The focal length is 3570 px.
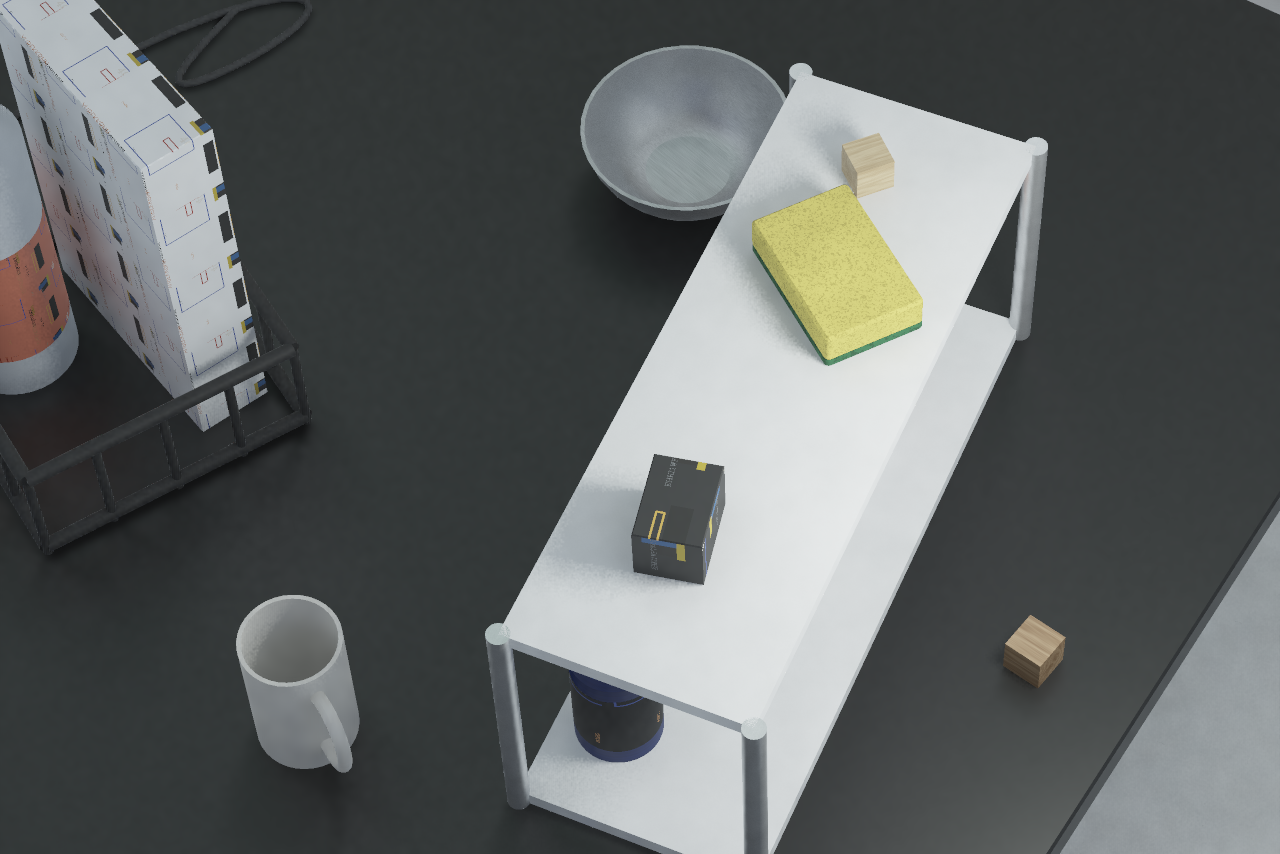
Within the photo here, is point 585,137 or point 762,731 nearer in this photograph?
point 762,731

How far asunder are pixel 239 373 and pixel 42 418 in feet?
0.608

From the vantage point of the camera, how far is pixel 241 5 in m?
2.789

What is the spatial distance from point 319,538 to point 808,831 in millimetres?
413

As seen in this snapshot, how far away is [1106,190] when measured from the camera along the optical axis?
8.741 ft

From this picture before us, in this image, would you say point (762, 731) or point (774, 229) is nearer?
point (762, 731)

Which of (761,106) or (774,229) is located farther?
(761,106)

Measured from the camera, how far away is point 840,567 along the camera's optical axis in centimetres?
247.2

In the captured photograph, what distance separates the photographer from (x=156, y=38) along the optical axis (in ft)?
9.099

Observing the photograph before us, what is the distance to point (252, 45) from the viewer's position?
277.3cm

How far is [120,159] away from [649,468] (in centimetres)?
40.7

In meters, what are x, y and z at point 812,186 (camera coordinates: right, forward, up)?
(0.116, 2.405, 0.162)

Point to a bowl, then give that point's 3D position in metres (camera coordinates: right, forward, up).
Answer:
(679, 129), at (0.030, 2.704, 0.225)

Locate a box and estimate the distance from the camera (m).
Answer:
[678, 519], 2.205 m

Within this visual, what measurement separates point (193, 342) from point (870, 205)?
0.483 m

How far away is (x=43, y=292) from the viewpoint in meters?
2.524

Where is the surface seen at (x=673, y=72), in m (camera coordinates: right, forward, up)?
(0.025, 2.696, 0.268)

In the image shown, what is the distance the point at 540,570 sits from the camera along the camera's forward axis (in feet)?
7.347

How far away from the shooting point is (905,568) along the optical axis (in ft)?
8.118
